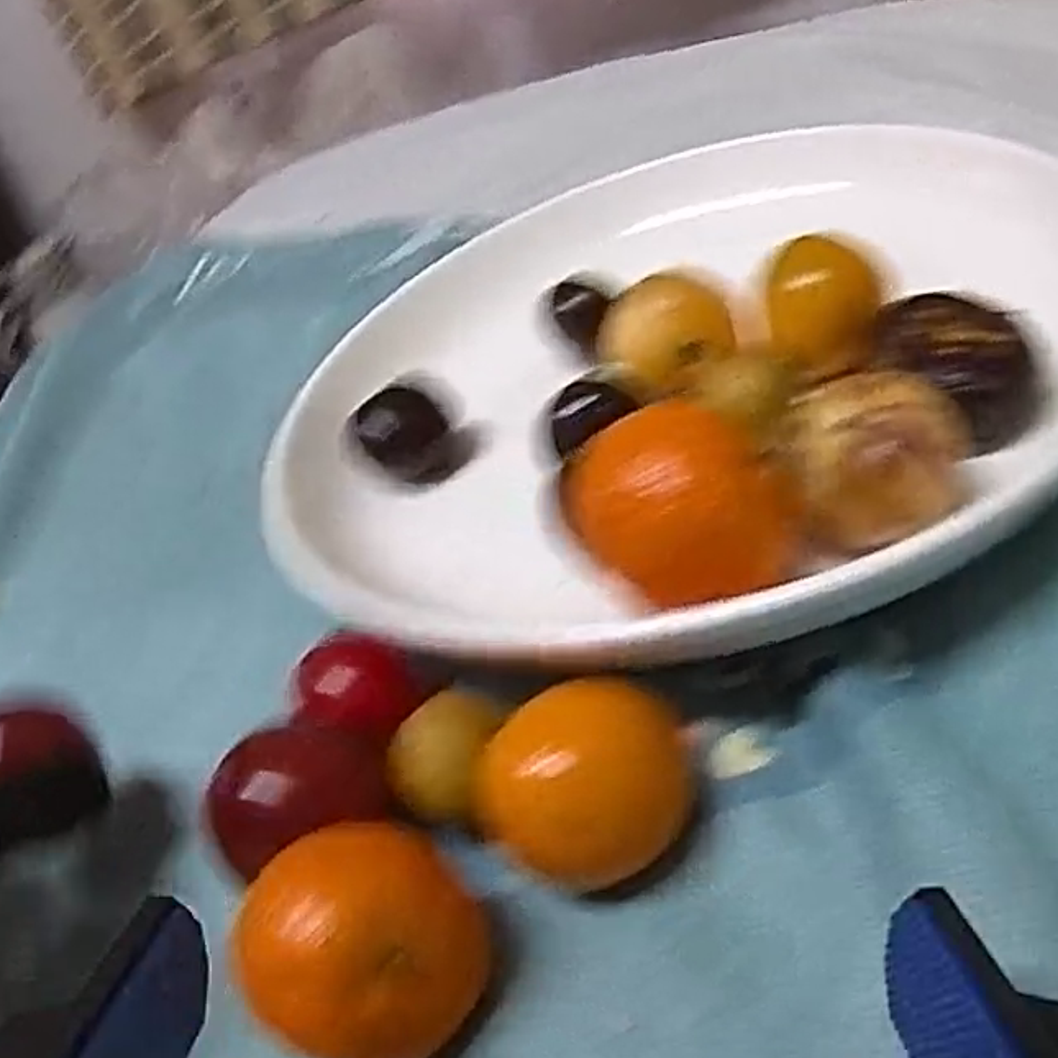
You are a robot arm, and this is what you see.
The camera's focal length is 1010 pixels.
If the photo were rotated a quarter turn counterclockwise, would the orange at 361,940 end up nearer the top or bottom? bottom
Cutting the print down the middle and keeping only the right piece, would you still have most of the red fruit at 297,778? no
